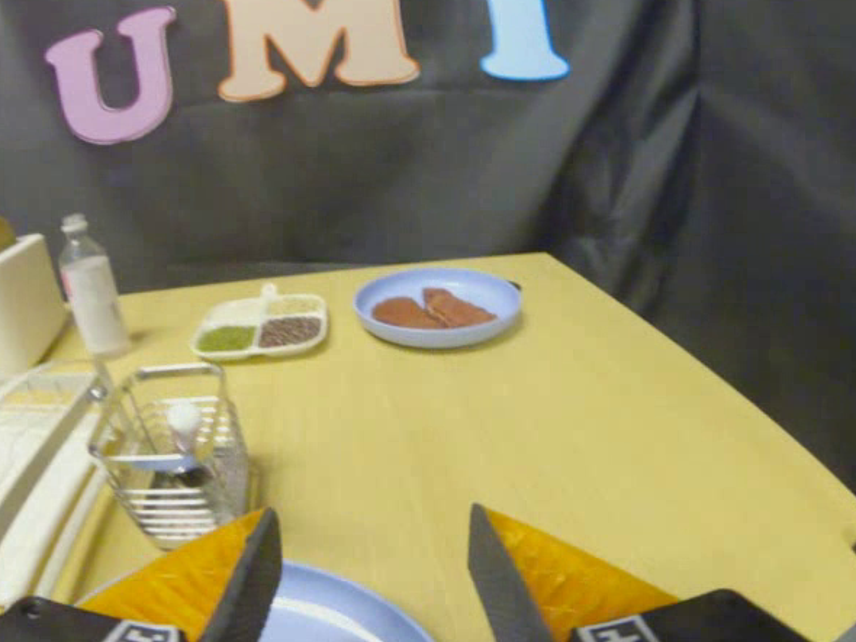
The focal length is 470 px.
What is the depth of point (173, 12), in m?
0.59
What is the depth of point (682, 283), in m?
0.86
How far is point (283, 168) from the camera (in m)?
0.77
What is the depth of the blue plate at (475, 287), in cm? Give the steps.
Physical size ≈ 19.2 cm
Edge pixels: (356, 308), (520, 308)
Size in the image = 520 - 356 = 164 px
Depth = focal length × physical size / size in the image = 470 × 19.2 / 164 = 55.0 cm
